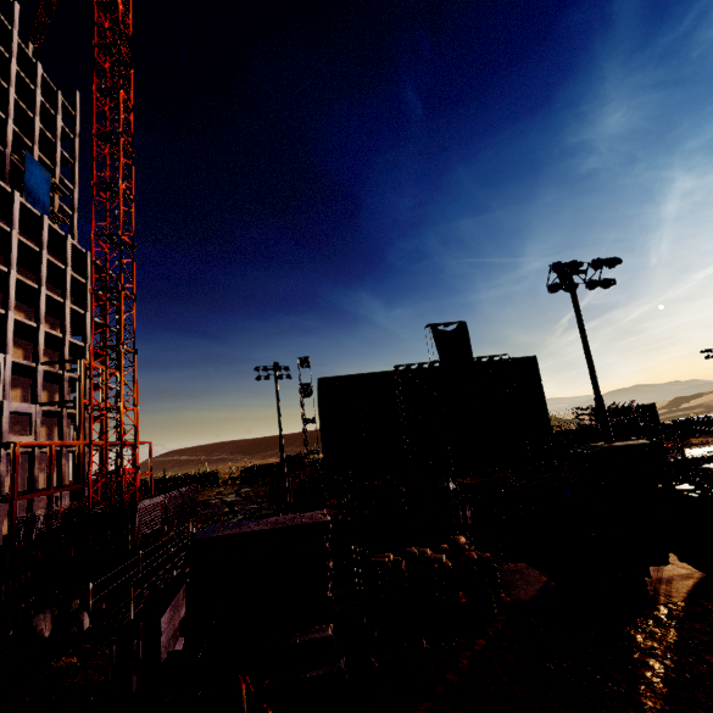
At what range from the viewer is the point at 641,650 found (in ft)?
28.8

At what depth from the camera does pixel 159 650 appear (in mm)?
9292

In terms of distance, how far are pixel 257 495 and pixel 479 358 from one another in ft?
95.1

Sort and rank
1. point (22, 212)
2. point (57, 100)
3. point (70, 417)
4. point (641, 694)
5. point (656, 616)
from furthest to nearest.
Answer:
point (57, 100) → point (70, 417) → point (22, 212) → point (656, 616) → point (641, 694)

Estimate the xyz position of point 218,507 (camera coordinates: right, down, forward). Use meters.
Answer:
(-14.09, 15.45, 39.26)

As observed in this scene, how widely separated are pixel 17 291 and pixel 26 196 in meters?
10.9

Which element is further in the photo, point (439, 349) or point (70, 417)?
point (70, 417)

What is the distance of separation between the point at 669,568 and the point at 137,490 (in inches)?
1336

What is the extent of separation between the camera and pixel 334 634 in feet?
34.4

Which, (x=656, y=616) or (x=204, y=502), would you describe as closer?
(x=656, y=616)

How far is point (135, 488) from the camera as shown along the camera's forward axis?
31313mm

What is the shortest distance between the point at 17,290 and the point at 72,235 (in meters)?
17.6

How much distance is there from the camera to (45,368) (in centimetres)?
3836

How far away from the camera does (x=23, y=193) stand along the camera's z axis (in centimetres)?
4076

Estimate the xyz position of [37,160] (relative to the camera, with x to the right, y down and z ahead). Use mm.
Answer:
(-38374, -23508, 46167)

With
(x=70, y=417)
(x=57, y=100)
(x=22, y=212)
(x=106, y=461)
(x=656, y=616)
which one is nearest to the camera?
(x=656, y=616)

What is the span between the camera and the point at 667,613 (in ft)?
33.4

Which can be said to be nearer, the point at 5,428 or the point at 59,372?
the point at 5,428

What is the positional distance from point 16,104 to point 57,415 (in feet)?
120

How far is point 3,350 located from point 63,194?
26.7 metres

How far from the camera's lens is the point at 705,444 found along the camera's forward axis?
44481mm

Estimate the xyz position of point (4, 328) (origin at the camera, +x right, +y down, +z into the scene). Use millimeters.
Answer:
(-30963, -2430, 33530)

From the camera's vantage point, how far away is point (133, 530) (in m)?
25.2
